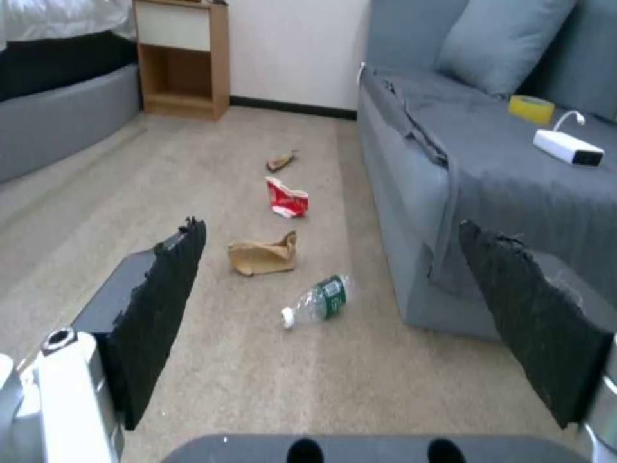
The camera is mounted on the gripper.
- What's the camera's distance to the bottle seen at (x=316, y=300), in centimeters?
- About 71.6 cm.
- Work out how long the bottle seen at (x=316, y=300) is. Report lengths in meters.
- About 0.159 m.
